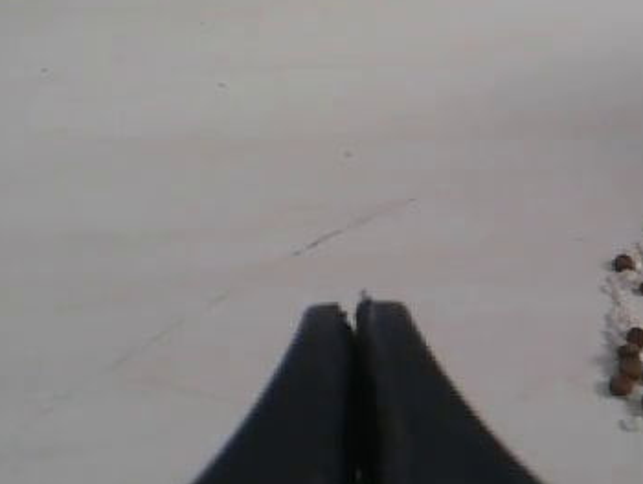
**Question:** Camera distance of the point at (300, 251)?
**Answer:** Depth: 38.9 cm.

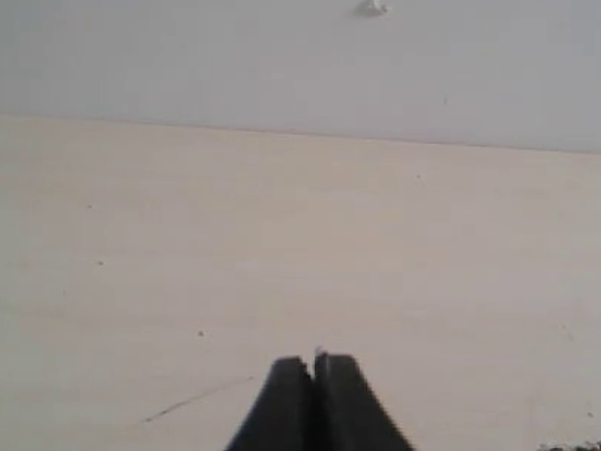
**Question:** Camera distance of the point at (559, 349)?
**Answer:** Depth: 46.0 cm.

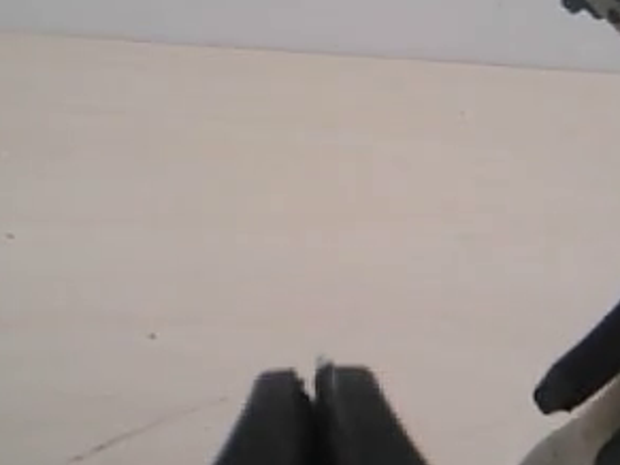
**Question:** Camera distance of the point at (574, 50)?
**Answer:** Depth: 71.5 cm.

